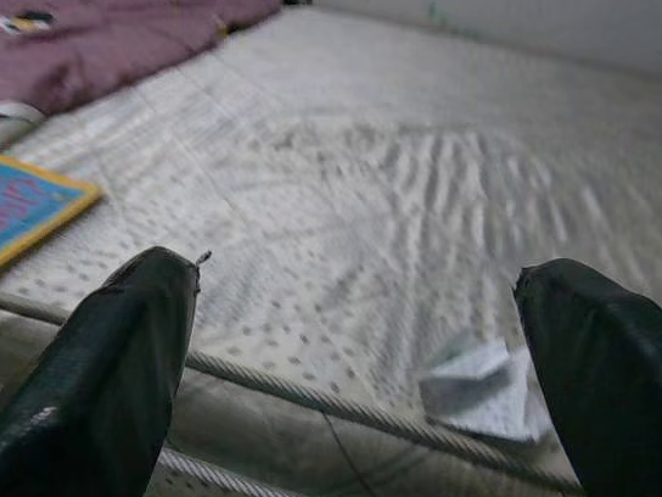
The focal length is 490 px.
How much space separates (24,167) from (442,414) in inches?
17.12

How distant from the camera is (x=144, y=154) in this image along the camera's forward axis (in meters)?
0.547

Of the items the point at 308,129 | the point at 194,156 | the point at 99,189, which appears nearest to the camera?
the point at 99,189

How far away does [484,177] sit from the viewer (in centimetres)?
62.6

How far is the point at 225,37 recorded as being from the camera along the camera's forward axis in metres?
1.000

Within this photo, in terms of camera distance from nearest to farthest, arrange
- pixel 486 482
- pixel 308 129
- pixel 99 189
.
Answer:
pixel 486 482
pixel 99 189
pixel 308 129

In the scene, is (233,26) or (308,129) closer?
(308,129)

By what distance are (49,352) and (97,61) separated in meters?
0.745

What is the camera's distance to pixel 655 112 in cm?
101.9

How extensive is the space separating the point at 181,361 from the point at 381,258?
0.360m

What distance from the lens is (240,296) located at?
0.377 metres

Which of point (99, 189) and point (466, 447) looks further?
point (99, 189)

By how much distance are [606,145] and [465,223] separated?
17.20 inches

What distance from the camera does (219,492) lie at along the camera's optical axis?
0.330 m

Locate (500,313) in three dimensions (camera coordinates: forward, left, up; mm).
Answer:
(406, -139, -53)

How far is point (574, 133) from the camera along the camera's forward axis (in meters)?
0.831

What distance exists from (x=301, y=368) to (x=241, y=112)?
46.2 cm

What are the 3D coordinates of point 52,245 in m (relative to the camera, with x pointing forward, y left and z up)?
(0.396, 0.227, 0.002)

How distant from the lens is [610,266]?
19.57 inches

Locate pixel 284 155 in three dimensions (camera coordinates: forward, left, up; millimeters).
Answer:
(595, 57, 112)

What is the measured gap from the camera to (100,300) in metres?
0.070

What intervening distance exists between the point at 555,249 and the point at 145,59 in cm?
64.9

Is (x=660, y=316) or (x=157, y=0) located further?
(x=157, y=0)
